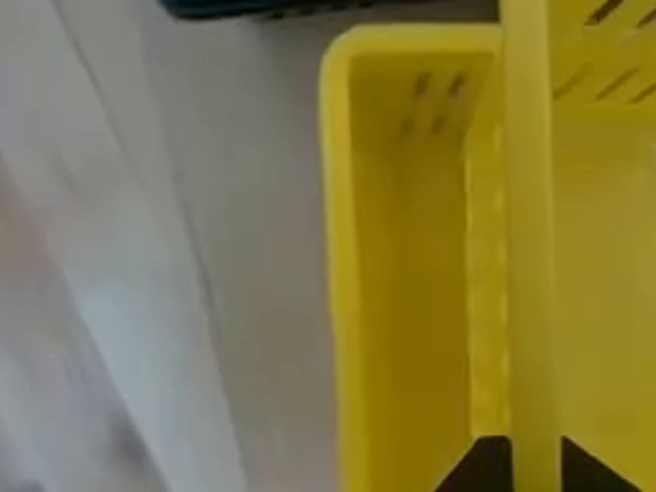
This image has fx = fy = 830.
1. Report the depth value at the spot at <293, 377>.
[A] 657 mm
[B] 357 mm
B
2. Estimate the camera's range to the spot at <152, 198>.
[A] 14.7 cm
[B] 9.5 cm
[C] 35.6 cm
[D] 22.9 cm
C
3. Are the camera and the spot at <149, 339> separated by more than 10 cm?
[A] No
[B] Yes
B
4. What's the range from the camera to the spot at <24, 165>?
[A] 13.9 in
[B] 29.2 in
A
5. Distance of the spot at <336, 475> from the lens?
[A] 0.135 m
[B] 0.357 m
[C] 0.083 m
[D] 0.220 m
B
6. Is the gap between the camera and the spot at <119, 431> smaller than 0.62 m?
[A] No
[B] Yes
B
